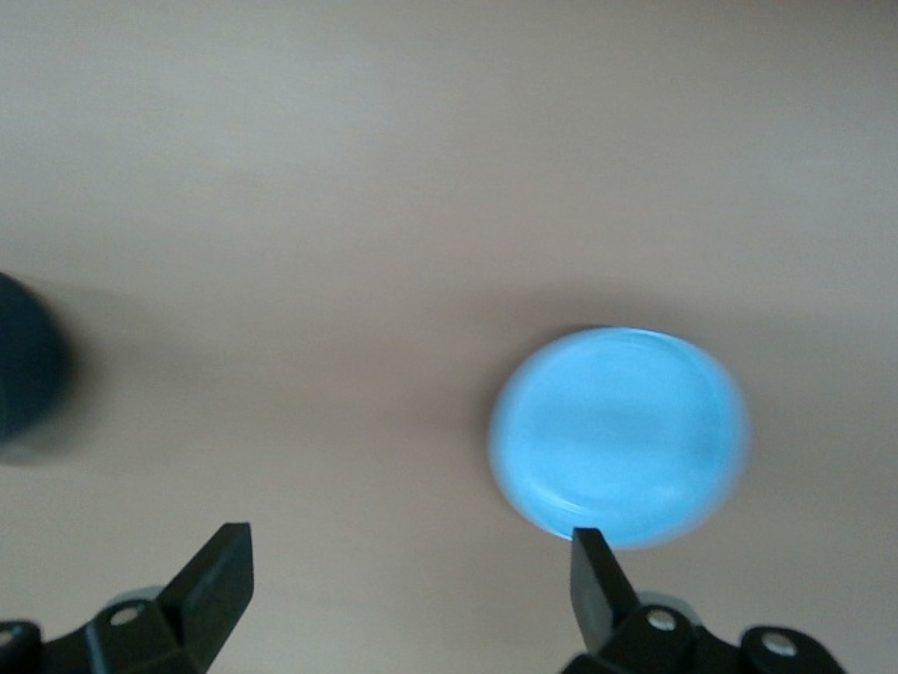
Q: Which way, and how far, should the hand shift sideways to be centered on the blue plate @ (619, 431)? In mm, please.
A: Maybe 159 mm to the right.
Q: what's the forward distance to the blue plate @ (619, 431) from the fingertips along the gripper's pointing direction
In mm, please.
A: Approx. 301 mm.
